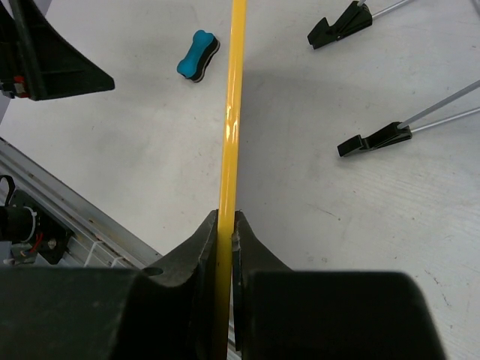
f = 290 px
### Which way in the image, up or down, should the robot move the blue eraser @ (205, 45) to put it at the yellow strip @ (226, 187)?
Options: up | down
down

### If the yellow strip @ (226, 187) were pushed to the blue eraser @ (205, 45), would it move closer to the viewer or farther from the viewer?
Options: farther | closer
farther

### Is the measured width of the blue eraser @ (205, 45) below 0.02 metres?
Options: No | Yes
No

